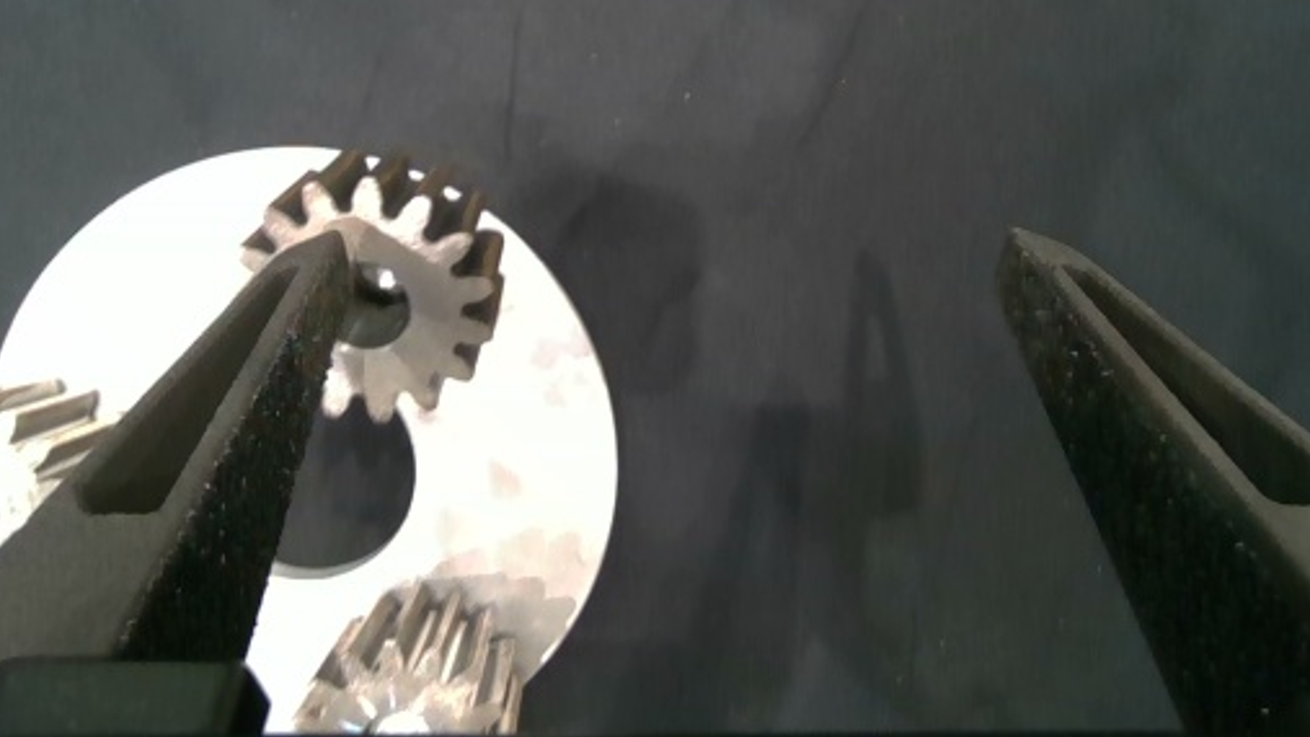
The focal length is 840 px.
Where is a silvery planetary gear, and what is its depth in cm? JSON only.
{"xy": [414, 678], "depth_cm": 17.3}
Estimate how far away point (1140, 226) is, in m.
0.189
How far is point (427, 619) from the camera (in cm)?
18.2
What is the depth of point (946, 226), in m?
0.188
